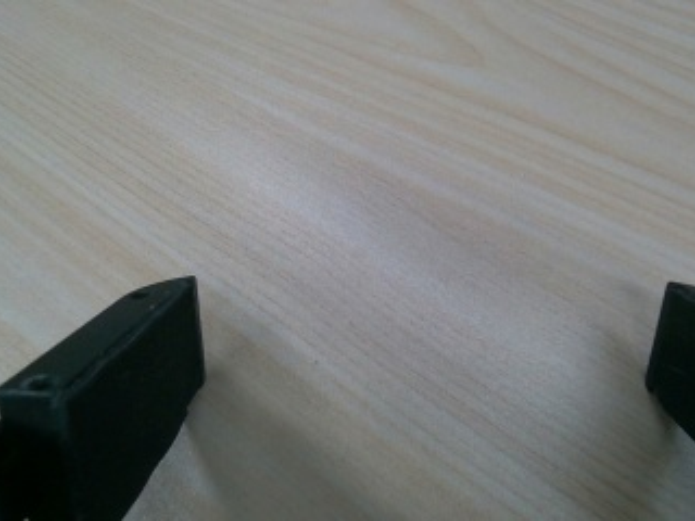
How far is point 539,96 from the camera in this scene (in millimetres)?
132

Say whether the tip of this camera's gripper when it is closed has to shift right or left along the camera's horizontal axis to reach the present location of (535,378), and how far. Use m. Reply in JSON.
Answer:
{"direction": "right", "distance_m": 0.023}

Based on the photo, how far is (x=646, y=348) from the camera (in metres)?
0.098

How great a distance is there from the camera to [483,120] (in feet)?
0.422

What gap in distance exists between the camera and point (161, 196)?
0.401 feet

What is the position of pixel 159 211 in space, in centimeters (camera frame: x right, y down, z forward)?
(-4.6, -1.2, 12.0)

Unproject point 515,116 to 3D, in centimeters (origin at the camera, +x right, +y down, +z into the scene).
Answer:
(4.7, -4.0, 12.9)

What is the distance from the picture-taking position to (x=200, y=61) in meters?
0.144

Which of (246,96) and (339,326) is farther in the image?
(246,96)

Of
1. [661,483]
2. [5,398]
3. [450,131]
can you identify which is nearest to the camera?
[5,398]

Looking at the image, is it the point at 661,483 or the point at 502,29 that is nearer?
the point at 661,483

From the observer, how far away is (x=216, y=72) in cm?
14.2

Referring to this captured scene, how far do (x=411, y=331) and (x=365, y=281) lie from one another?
0.016 m

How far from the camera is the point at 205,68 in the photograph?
0.469 ft

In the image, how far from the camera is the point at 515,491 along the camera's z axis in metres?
0.087

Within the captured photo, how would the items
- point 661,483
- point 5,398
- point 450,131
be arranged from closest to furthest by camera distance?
1. point 5,398
2. point 661,483
3. point 450,131

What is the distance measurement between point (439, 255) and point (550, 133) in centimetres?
5.0

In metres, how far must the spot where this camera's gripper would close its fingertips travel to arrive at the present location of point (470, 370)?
0.024

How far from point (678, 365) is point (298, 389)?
7.0 centimetres

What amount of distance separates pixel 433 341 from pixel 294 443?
3.5 centimetres

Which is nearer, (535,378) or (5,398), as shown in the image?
(5,398)

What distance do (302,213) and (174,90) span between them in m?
0.058

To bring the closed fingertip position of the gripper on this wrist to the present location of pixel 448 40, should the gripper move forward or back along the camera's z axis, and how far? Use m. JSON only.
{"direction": "forward", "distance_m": 0.033}

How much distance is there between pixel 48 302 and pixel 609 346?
125 millimetres

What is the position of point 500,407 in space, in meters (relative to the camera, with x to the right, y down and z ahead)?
(0.031, 0.030, 0.094)

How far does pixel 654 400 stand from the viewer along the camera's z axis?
0.306 feet

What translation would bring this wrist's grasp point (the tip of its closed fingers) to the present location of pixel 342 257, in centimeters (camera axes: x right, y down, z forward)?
(-1.7, -0.7, 0.0)
